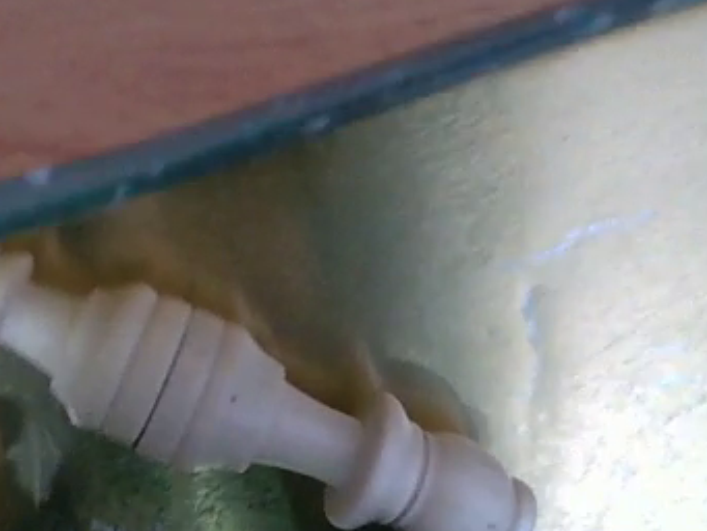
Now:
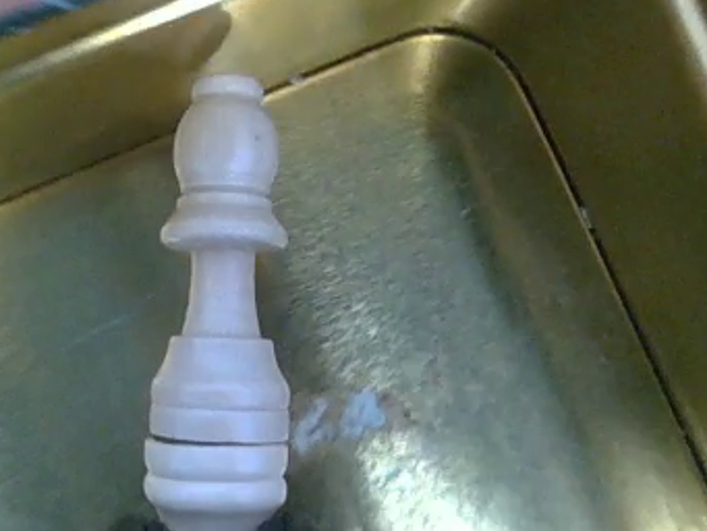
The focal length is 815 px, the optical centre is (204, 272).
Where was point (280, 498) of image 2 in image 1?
moved
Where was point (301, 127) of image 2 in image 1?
out of view
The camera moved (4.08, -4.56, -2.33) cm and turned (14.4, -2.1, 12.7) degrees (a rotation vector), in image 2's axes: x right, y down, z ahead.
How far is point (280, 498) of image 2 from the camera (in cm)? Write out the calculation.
In image 1: it moved, so can't triangulate
Estimated depth ≈ 8.9 cm
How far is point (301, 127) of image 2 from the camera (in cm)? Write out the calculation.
In image 1: out of view, so can't triangulate
Estimated depth ≈ 12.2 cm
